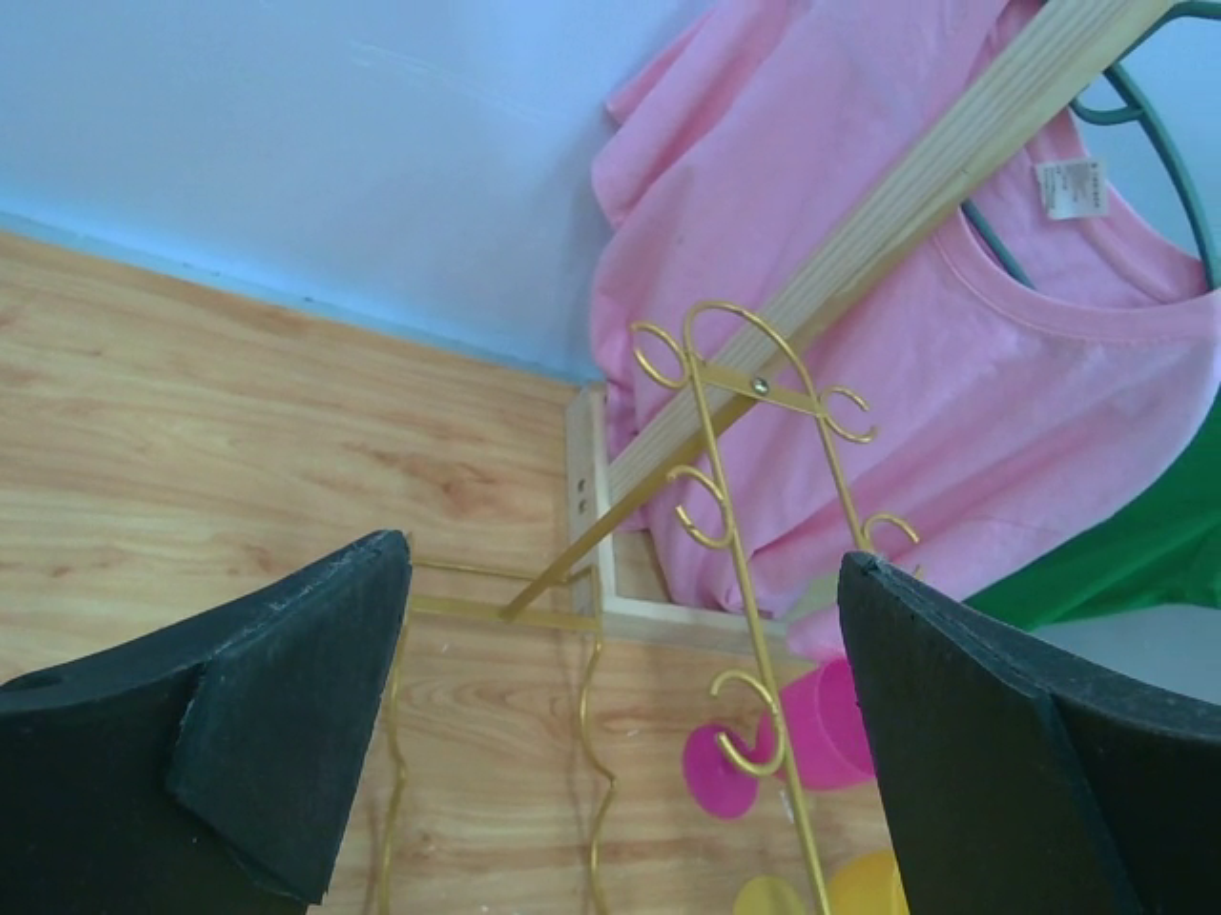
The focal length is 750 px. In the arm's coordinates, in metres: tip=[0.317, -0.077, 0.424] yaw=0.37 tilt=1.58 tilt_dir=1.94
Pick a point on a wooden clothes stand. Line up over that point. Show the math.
Wooden clothes stand: pixel (1075, 39)
Spot straight below the gripper: (281, 892)
Gap right in the image ~ 0.180 m
Gap up in the image ~ 0.290 m
Image right, in the arm's axes = (cos(yaw), sin(yaw)) = (cos(0.37), sin(0.37)) = (0.932, 0.362)
Image up, in the arm's axes = (-sin(yaw), cos(yaw)) = (-0.362, 0.932)
Move = gap right * image right + gap up * image up = 0.180 * (0.932, 0.362) + 0.290 * (-0.362, 0.932) = (0.063, 0.335) m
Goal = tip + move = (0.317, -0.077) + (0.063, 0.335) = (0.380, 0.258) m
Length of the move = sqrt(0.063**2 + 0.335**2) = 0.341 m
Lined up before moving (within 0.02 m)? 0.341 >= 0.02, so no
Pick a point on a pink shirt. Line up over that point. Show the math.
Pink shirt: pixel (1027, 410)
Spot straight below the gripper: (281, 892)
Gap right in the image ~ 0.290 m
Gap up in the image ~ 0.224 m
Image right, in the arm's axes = (cos(yaw), sin(yaw)) = (cos(0.37), sin(0.37)) = (0.932, 0.362)
Image up, in the arm's axes = (-sin(yaw), cos(yaw)) = (-0.362, 0.932)
Move = gap right * image right + gap up * image up = 0.290 * (0.932, 0.362) + 0.224 * (-0.362, 0.932) = (0.189, 0.314) m
Goal = tip + move = (0.317, -0.077) + (0.189, 0.314) = (0.506, 0.237) m
Length of the move = sqrt(0.189**2 + 0.314**2) = 0.366 m
Lined up before moving (within 0.02 m)? 0.366 >= 0.02, so no
